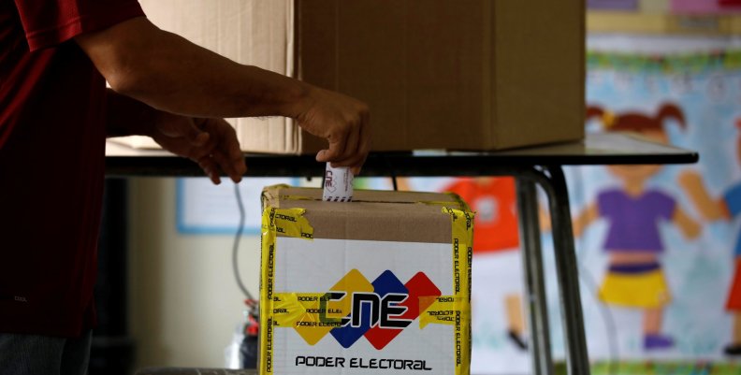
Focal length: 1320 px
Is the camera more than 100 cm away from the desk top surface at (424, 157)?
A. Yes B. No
A.
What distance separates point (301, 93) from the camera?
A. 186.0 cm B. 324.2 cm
A.
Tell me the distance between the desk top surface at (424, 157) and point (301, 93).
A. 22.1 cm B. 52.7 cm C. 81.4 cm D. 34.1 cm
B.
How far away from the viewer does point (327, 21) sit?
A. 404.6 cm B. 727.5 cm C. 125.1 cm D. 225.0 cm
D.
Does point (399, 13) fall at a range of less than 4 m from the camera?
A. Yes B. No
A.
